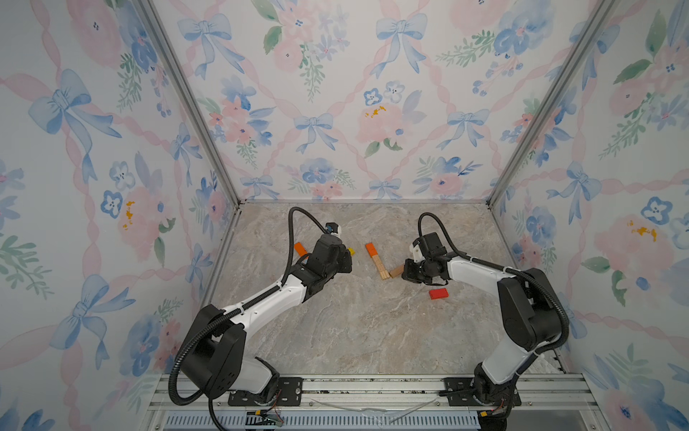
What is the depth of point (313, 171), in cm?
115.2
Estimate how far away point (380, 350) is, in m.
0.834
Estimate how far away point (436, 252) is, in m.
0.775
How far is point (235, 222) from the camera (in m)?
1.183
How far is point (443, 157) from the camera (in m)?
1.105
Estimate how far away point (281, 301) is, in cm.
53.4
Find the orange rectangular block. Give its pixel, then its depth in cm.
(372, 251), 105.9 cm
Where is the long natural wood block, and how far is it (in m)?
(382, 269), 1.003 m
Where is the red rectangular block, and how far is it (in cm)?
(439, 293), 94.9 cm
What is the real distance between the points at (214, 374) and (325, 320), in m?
0.494
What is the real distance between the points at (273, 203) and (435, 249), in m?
0.769
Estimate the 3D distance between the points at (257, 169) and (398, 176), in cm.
60.6
